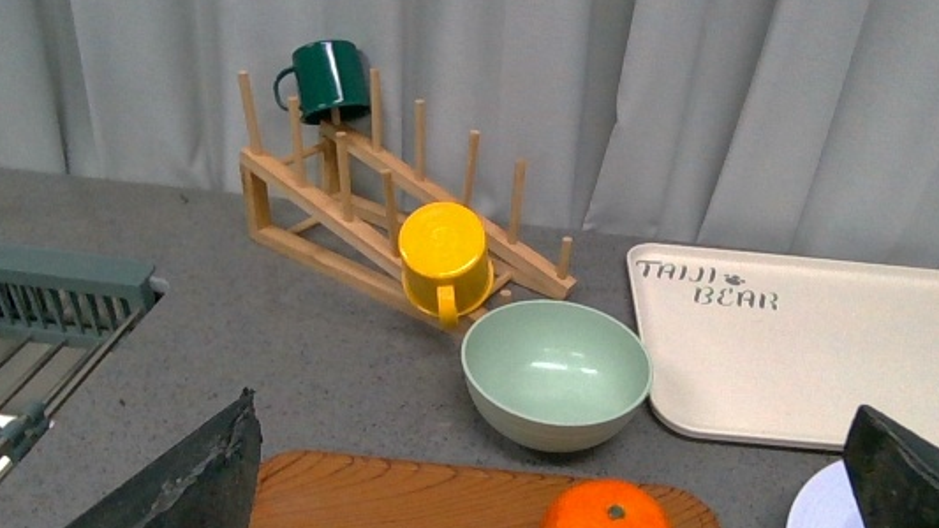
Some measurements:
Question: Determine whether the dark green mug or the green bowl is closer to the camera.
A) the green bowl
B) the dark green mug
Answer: A

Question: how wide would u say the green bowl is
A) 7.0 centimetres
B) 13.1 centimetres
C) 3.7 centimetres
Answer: B

